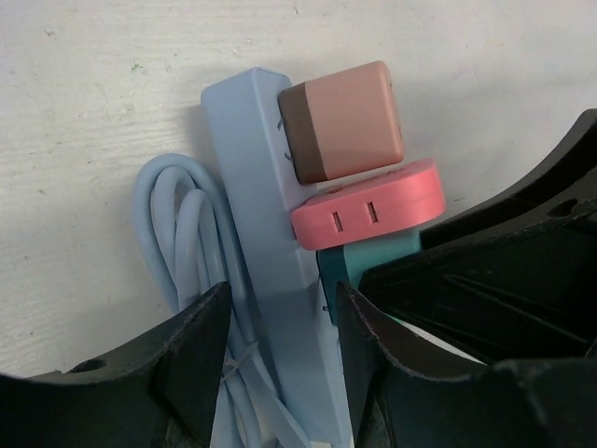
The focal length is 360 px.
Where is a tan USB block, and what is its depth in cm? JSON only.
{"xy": [339, 116], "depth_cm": 14.0}
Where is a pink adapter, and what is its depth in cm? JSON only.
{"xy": [395, 201], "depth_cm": 12.1}
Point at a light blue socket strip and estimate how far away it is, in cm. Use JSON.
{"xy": [264, 190], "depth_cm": 14.4}
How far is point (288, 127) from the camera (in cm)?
14.7
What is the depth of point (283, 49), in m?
0.19
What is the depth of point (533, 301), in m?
0.13
